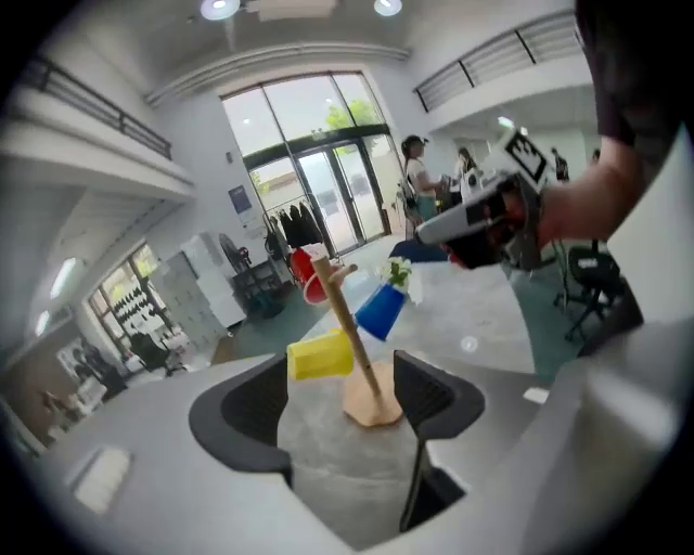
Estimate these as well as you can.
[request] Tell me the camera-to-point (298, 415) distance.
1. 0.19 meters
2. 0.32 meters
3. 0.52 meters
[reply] 2
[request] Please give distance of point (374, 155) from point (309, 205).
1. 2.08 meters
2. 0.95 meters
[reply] 1
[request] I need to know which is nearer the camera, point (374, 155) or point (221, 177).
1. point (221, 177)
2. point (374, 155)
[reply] 1
